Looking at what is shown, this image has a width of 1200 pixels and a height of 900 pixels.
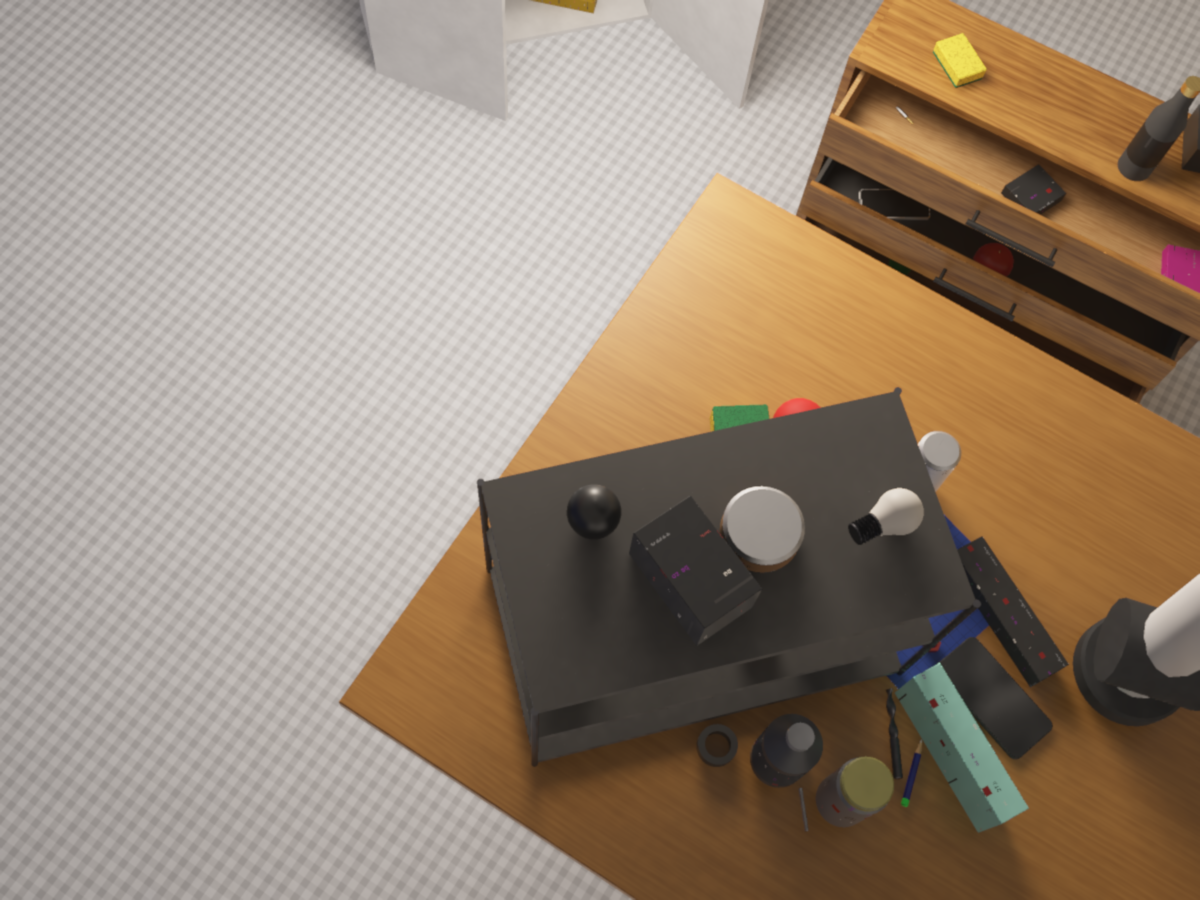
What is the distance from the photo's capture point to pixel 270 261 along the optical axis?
2.906 meters

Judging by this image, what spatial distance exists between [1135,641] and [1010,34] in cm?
132.0

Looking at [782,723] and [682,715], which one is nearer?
[782,723]

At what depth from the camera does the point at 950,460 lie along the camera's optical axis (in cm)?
164.7

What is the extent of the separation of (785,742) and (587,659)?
298mm

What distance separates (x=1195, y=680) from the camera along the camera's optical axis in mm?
1553

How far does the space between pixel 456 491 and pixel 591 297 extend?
1.744ft

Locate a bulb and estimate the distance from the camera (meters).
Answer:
(889,517), 1.375 meters

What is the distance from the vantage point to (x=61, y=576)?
8.593 ft

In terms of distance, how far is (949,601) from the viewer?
1.387 m

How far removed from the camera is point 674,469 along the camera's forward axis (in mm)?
1429

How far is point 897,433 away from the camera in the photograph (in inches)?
57.36

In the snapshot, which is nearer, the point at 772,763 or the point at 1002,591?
the point at 772,763

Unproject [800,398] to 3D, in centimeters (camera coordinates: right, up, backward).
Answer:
(26.4, 6.8, -176.0)

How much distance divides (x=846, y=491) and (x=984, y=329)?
56.5 cm

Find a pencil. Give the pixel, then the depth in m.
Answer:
(912, 776), 1.624 m

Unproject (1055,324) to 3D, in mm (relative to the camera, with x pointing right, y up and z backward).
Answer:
(876, 241, -2571)

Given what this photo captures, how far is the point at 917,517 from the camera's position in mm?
1377

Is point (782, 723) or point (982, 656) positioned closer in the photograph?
point (782, 723)
